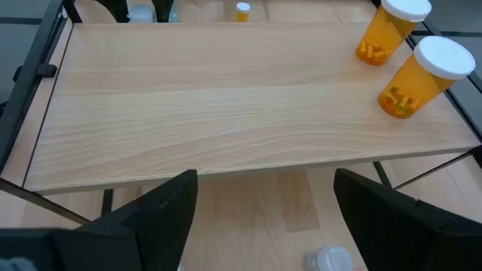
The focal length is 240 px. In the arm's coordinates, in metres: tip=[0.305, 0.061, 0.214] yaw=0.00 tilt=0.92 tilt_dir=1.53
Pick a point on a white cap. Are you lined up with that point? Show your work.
White cap: at (442, 56)
Where the gripper would land, going straight down: (238, 247)
Error right in the picture: about 0.149 m
Error up in the picture: about 0.114 m
Picture right, in the arm's axes = (cos(yaw), sin(yaw)) = (cos(0.00), sin(0.00)) = (1.000, 0.000)
Picture up, in the arm's axes = (-sin(yaw), cos(yaw)) = (0.000, 1.000)
Move = error right * picture right + error up * picture up = 0.149 * (1.000, 0.000) + 0.114 * (0.000, 1.000) = (0.149, 0.114) m
Goal = tip + move = (0.305, 0.061) + (0.149, 0.114) = (0.454, 0.175) m
Distance to move = sqrt(0.149^2 + 0.114^2) = 0.188 m
Lined up (within 0.02 m)? 0.188 >= 0.02, so no
